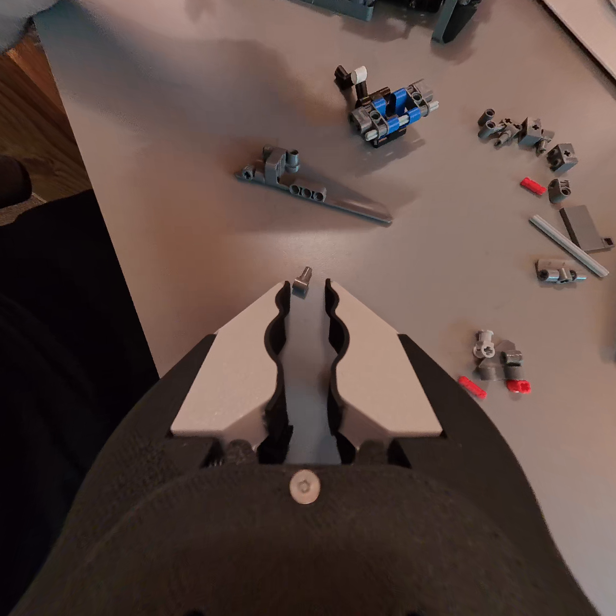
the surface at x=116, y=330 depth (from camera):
25.4 cm
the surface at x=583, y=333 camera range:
15.6 cm
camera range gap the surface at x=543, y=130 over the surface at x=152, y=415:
11.5 cm
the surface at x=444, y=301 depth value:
15.8 cm
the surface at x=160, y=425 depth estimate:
6.4 cm
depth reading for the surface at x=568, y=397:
14.7 cm
